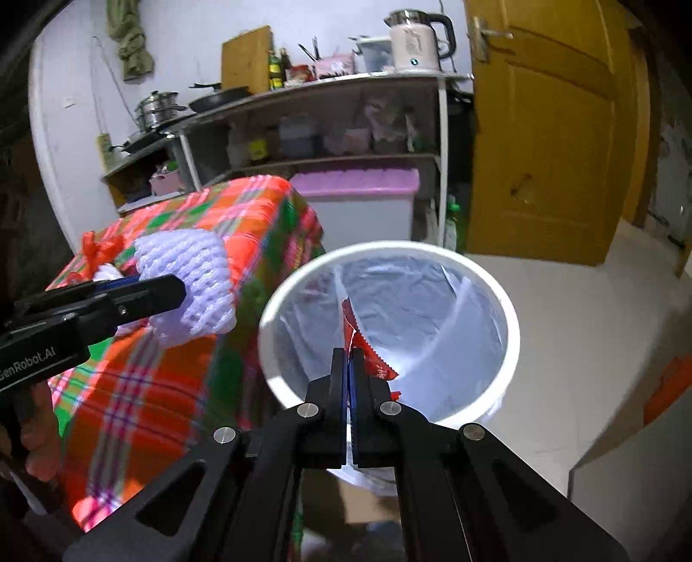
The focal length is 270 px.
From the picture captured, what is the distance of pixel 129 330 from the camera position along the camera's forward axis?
0.189 metres

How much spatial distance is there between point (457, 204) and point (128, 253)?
1.066m

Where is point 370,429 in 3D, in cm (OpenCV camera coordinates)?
(0.8, 4.2, 7.2)

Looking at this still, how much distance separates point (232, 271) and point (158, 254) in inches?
5.34

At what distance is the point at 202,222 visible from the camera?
355mm

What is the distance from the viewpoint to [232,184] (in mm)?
470

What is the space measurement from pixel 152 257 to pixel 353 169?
1098 millimetres

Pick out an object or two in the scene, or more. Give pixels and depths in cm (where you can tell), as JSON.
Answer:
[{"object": "bin", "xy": [513, 320], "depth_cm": 20.6}, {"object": "red snack wrapper", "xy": [368, 355]}]

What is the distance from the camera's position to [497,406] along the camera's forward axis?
0.164 metres

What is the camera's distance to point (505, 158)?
2.479 feet

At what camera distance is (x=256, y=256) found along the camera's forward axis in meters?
0.295

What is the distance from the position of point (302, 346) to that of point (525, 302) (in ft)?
2.913

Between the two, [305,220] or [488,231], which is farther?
[488,231]

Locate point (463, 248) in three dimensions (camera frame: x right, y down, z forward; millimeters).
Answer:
(502, -176, 1032)

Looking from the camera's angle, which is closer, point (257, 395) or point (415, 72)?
point (257, 395)

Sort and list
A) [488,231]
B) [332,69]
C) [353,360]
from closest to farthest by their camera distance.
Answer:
1. [353,360]
2. [332,69]
3. [488,231]

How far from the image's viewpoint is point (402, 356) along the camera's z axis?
1.332ft

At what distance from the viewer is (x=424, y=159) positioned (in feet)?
3.506
